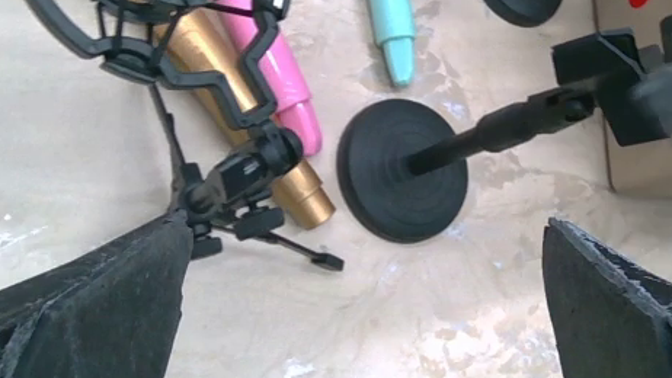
Input: How much farther forward along the approach axis is the gold microphone at (200, 51) than the fingertips? Answer in a sentence.
Output: The fingertips would draw even with the gold microphone at (200, 51) after a forward move of 21.3 centimetres.
Input: Give me the fingertip distance to the pink microphone at (294, 109). Answer in a sentence.
Output: From the end effector fingertips to the pink microphone at (294, 109) it is 28.3 centimetres.
Input: The gold microphone at (200, 51), left or right of the fingertips, and how much? Answer in a sentence.
Output: The TCP must translate sideways to align with the gold microphone at (200, 51), by 11.6 centimetres left.
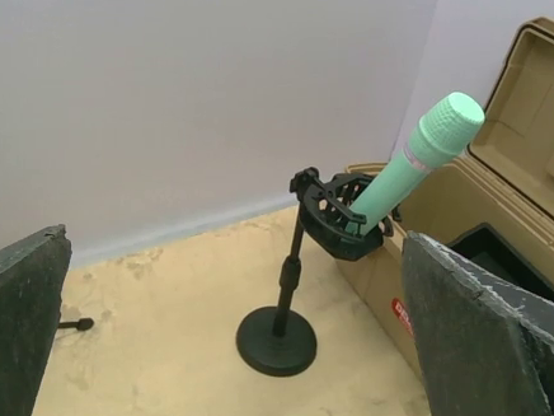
Input: How much farther forward along the approach axis is the mint-green microphone at (449, 126) than the fingertips? Answer in a sentence.
Output: The fingertips would draw even with the mint-green microphone at (449, 126) after a forward move of 23.9 centimetres.
Input: The mint-green microphone at (449, 126), left or right of the fingertips, and how much? Answer in a sentence.
Output: The TCP must translate sideways to align with the mint-green microphone at (449, 126), by 16.2 centimetres right.
